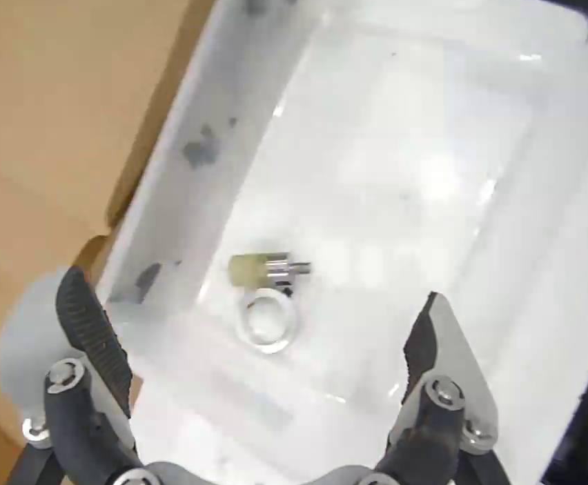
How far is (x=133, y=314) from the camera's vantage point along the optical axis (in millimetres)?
213

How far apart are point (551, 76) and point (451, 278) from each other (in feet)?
0.490

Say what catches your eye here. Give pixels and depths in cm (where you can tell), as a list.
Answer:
- small metal pin [268, 269]: 25.2 cm
- flat metal ring [246, 327]

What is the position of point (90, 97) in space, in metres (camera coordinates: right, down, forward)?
(-0.164, -0.118, 0.255)

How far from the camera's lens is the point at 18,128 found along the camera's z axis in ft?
0.902

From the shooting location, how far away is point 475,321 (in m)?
0.229

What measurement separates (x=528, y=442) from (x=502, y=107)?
8.61 inches

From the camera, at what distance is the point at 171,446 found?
255mm

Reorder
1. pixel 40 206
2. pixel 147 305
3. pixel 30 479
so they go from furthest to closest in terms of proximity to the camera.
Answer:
pixel 40 206 > pixel 147 305 > pixel 30 479

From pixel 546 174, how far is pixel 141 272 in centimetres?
27.4

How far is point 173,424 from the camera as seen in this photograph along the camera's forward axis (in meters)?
0.258

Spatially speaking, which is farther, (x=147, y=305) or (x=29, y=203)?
(x=29, y=203)

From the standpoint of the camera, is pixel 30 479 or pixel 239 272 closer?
pixel 30 479

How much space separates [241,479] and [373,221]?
0.226 meters

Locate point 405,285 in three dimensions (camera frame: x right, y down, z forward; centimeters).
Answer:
(7.8, 3.0, 24.1)

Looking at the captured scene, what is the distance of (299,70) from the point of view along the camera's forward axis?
0.275 m

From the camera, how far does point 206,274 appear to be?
0.896 ft

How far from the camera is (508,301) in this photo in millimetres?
228
